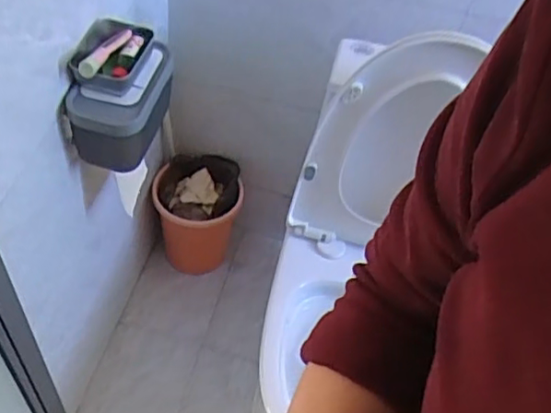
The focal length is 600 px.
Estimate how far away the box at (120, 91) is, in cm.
99.3
